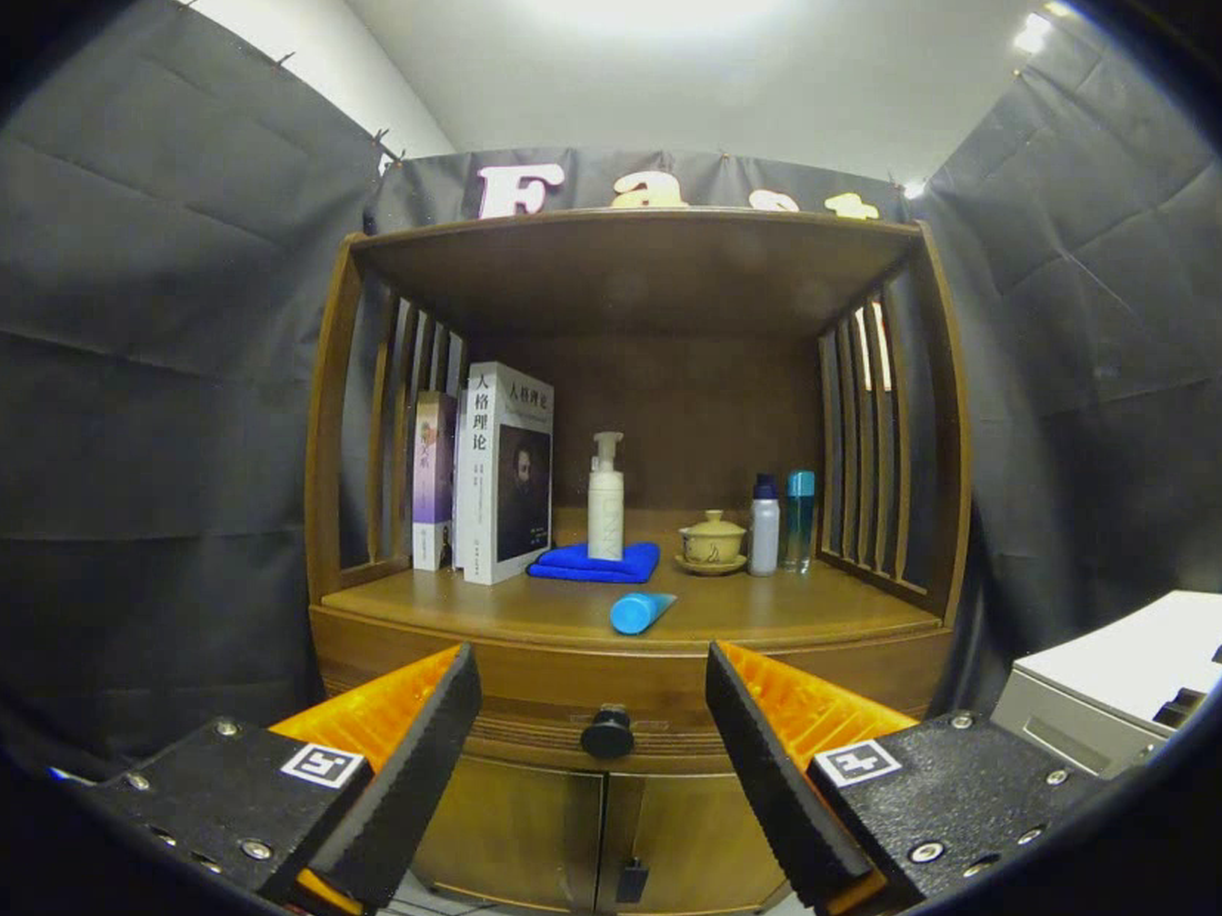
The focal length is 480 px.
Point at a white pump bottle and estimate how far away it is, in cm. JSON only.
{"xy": [608, 482], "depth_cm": 55.9}
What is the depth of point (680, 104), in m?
1.298
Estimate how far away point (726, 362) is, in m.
0.653
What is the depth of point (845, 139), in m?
1.270
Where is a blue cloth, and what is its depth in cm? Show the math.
Location: (560, 563)
Edge pixels: (535, 562), (656, 562)
Size in the image = 656 - 535 = 121 px
Actual size ~ 13.3 cm
Distance = focal length * actual size / size in the image = 480 * 13.3 / 121 = 52.8 cm
